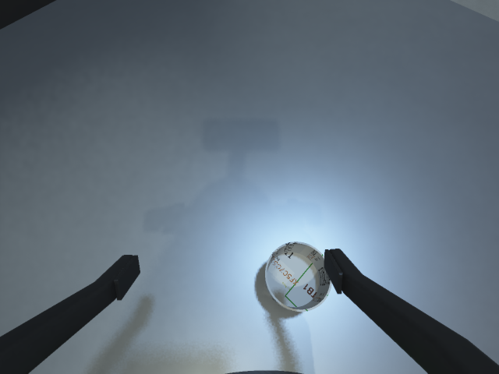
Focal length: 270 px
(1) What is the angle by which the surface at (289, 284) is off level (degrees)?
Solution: ~0°.
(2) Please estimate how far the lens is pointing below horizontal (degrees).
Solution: ~66°.
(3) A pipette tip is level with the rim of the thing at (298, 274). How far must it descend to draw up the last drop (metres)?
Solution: ~0.026 metres.
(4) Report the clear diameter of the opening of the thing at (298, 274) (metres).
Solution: ~0.044 metres.
